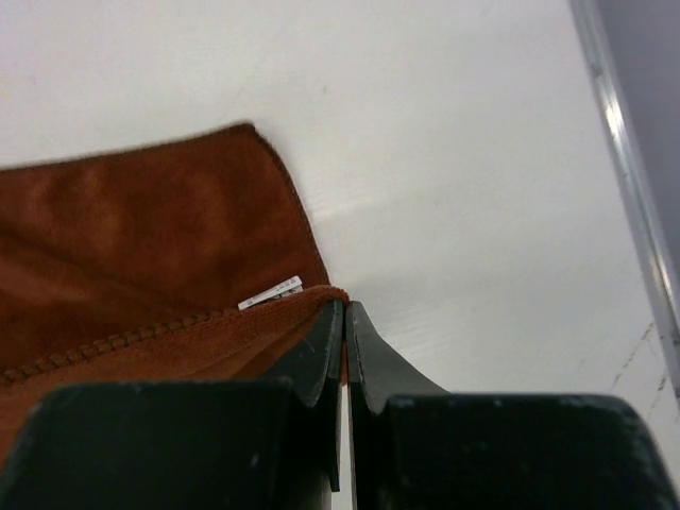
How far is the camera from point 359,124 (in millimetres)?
257

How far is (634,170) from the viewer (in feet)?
0.999

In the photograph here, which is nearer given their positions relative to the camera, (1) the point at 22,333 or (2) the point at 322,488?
(2) the point at 322,488

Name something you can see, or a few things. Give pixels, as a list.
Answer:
- small white label (270, 291)

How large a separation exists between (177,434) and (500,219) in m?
0.266

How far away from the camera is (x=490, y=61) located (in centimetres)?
27.2

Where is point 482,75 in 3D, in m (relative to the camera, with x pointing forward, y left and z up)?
(0.271, -0.088, 0.121)

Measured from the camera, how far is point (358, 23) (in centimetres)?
25.9

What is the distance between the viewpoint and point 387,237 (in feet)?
0.844

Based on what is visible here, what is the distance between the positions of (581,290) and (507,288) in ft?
0.177

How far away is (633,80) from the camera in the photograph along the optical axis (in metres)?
0.311

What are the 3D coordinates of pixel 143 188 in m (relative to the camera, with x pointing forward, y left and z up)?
(0.233, 0.115, 0.041)

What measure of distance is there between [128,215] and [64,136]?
57 millimetres

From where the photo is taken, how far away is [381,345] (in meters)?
0.101

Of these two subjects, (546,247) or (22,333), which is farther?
(546,247)

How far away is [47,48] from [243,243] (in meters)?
0.154

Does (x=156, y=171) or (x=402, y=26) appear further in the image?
(x=402, y=26)

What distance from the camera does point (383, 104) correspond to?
0.851 feet
